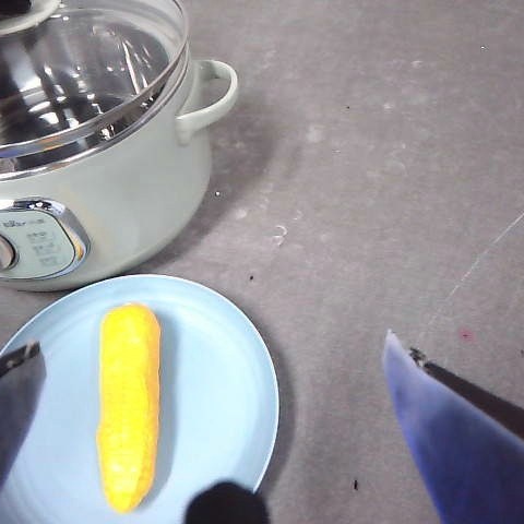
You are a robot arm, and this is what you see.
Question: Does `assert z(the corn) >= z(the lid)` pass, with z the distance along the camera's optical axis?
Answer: no

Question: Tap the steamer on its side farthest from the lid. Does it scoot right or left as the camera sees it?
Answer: left

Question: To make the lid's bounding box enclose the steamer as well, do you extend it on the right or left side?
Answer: right

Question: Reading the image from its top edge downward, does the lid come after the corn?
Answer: no

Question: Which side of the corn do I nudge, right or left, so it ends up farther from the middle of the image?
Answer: right

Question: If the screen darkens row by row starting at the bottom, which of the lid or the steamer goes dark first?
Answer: the steamer

